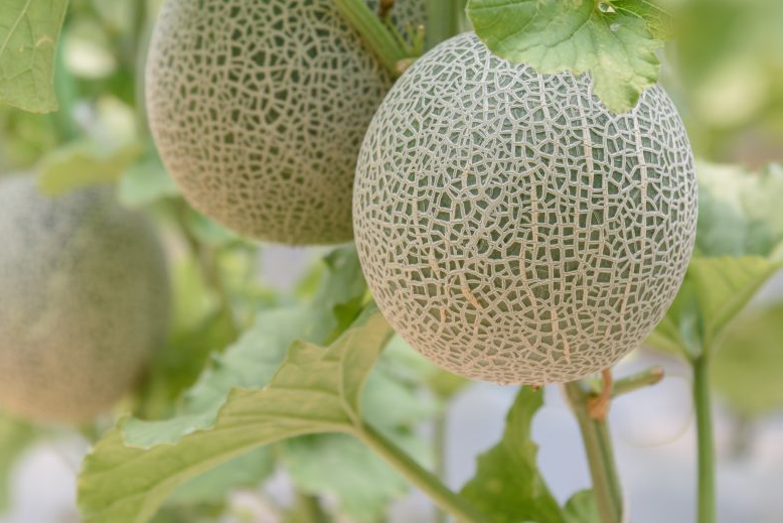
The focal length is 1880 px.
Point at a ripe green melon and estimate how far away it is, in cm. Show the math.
Position in the image: (521, 217)
Opposite edges: (366, 139), (676, 291)
Apparent size = √((676 − 366)² + (291 − 139)²) = 345 px
Actual size ≈ 13.8 cm
Depth = focal length × actual size / apparent size = 1880 × 13.8 / 345 = 75.2 cm
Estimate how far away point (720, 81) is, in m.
0.60
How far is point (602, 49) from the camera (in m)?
0.74
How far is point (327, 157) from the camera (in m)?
0.83
